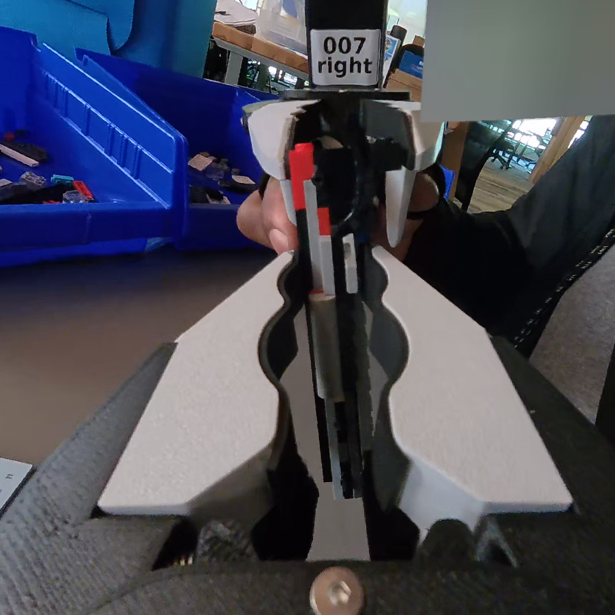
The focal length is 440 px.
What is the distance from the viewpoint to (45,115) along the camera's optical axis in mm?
473

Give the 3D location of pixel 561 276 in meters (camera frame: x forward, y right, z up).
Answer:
(0.322, 0.195, 0.024)

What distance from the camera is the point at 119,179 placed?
393 mm

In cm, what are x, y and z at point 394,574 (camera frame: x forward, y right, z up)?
(5.2, 1.1, -3.2)

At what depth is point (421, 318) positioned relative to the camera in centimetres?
9.9

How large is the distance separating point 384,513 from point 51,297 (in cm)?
25.5

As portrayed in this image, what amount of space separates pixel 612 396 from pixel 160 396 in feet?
0.796

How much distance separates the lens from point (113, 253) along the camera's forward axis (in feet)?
1.186

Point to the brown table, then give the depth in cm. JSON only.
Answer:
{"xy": [39, 342], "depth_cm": 27.3}

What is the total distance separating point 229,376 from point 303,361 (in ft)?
0.817

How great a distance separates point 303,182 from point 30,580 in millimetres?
102

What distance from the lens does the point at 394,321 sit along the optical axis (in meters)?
0.099

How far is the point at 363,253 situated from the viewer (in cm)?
13.2

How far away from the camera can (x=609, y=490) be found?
63 millimetres

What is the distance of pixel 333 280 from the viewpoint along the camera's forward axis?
5.02 inches
